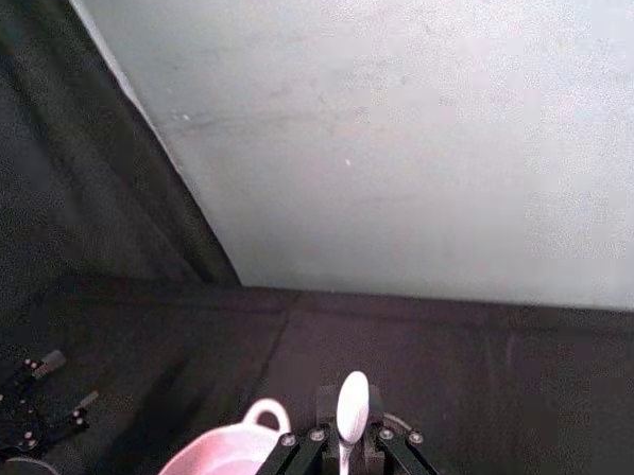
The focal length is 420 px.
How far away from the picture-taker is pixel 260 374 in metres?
0.528

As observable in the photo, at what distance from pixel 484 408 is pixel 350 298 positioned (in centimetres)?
22.4

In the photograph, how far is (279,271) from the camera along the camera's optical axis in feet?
3.682

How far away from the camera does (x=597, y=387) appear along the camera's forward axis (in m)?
0.395

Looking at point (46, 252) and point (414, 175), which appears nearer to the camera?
point (414, 175)

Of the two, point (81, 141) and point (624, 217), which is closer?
point (624, 217)

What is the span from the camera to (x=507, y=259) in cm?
84.6

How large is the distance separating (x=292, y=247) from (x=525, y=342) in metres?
0.661

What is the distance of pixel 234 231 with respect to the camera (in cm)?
107.7

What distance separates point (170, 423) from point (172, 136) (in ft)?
2.098

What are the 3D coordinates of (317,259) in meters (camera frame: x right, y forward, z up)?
(0.000, 1.039, -0.054)

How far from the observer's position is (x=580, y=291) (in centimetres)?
83.7

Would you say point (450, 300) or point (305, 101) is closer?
point (450, 300)

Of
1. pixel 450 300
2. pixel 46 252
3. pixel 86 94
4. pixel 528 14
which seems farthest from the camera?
pixel 46 252

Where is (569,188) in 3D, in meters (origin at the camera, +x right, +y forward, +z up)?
(0.430, 0.705, 0.084)

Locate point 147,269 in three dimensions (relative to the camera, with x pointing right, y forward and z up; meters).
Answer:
(-0.419, 1.030, -0.080)

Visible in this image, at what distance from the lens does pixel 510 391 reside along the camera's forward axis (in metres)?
0.416

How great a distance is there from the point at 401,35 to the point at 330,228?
43.9 cm

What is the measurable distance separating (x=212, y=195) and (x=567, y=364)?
0.818 m

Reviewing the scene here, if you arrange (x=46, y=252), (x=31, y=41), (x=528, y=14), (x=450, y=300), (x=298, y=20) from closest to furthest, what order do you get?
(x=450, y=300) < (x=528, y=14) < (x=298, y=20) < (x=31, y=41) < (x=46, y=252)

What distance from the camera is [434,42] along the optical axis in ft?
2.068

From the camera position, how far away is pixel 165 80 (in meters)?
0.843

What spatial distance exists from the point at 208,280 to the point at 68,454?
0.606m
